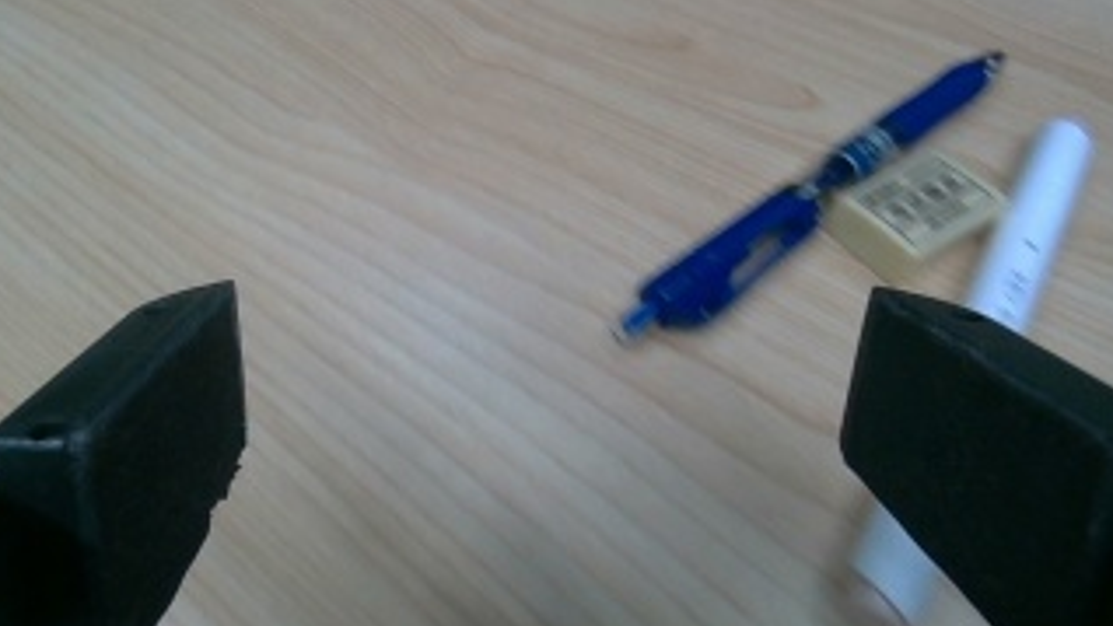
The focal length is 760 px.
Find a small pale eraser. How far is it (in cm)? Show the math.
Position in the image: (925, 201)
Edge pixels: (848, 251), (972, 172)
Span in pixels = √((972 − 848)² + (251 − 172)²) = 147 px
True span ≈ 3.5 cm
Depth = focal length × true span ÷ span in pixels = 760 × 3.5 ÷ 147 = 18.1 cm
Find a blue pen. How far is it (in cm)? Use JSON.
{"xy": [694, 288], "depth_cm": 16.8}
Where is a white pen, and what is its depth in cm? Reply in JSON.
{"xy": [894, 568], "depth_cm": 12.9}
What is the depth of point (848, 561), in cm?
14.1
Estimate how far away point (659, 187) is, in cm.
19.8
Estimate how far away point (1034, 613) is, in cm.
6.7
